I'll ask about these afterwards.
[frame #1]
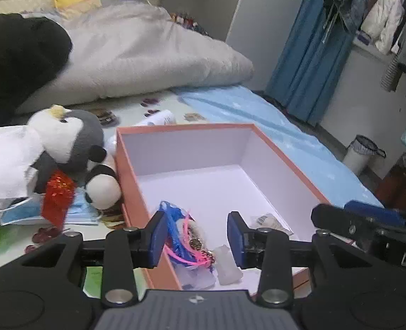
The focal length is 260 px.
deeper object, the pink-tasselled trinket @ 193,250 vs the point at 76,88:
point at 76,88
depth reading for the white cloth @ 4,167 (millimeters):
317
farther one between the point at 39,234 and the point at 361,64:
point at 361,64
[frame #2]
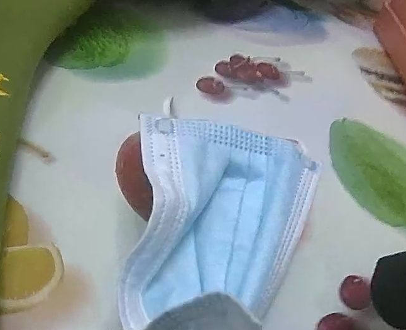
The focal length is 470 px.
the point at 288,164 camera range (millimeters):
210
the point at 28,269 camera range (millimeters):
195
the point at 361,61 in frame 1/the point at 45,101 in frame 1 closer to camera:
point at 45,101 in frame 1
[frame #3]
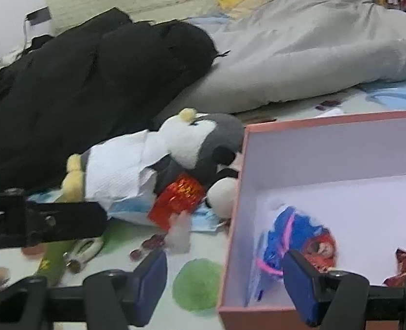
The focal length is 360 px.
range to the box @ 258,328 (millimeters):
268
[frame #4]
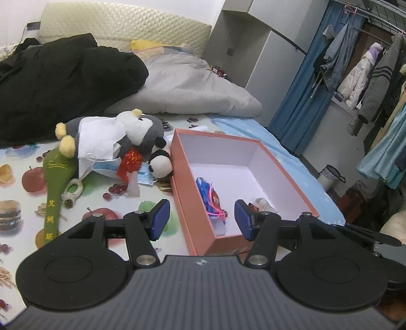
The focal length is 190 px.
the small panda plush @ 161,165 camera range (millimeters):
479
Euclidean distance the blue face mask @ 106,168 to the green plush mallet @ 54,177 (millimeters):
134
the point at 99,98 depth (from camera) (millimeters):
525
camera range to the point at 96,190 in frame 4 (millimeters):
407
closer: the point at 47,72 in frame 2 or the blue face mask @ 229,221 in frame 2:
blue face mask @ 229,221 in frame 2
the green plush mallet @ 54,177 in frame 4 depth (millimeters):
332
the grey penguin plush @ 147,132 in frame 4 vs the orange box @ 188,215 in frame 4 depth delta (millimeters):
129
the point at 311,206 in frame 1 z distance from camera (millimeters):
458
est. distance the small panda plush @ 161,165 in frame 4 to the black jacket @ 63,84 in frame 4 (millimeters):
425
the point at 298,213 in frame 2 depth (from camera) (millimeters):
203
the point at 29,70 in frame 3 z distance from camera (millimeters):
799
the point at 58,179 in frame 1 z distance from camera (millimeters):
402
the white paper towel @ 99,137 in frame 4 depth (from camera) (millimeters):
402
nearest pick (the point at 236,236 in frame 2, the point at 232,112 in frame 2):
point at 236,236 in frame 2
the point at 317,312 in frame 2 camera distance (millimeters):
210
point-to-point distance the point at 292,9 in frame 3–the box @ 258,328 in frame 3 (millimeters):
1308
